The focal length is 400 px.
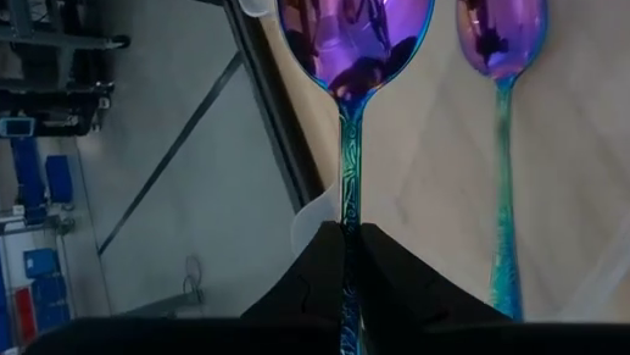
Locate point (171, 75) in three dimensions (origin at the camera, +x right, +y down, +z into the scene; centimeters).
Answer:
(-93.5, -66.6, 256.8)

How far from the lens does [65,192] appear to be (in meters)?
4.45

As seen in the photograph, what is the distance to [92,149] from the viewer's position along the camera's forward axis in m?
4.15

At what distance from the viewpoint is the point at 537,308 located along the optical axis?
0.685 ft

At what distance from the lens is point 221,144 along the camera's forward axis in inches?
85.47

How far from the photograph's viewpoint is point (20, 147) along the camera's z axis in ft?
14.65

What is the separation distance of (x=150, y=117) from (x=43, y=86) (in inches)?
43.12

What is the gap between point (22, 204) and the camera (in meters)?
4.31

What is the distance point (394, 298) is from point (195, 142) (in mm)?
2451

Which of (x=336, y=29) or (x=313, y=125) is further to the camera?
(x=313, y=125)

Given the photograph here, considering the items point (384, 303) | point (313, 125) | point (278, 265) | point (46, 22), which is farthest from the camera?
point (46, 22)

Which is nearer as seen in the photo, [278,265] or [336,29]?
[336,29]

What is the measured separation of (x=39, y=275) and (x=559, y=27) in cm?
518.2

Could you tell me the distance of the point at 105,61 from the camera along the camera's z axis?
3.49 metres

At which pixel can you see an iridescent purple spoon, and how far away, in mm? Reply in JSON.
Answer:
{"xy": [355, 14], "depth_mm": 102}

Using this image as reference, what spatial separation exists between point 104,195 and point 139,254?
1000 mm

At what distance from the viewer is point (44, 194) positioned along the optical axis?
4432mm

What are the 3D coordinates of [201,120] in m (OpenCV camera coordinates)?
(-0.662, -0.335, 2.314)
